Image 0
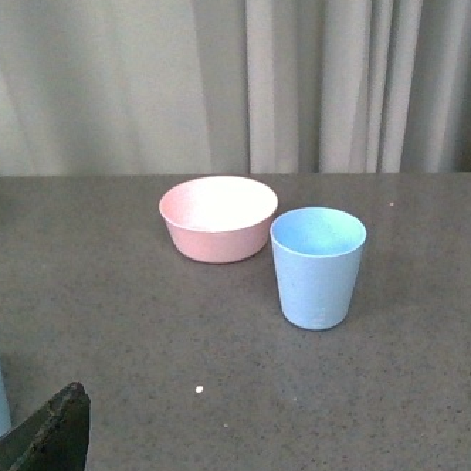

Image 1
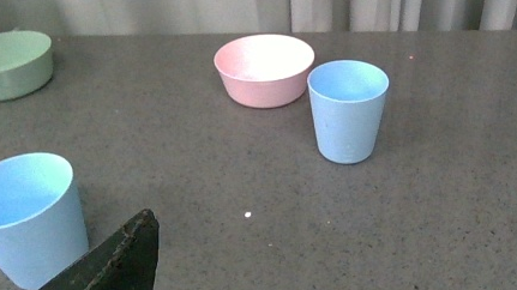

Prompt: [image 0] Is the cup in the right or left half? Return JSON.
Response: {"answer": "right"}

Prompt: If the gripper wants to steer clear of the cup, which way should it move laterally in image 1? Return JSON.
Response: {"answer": "right"}

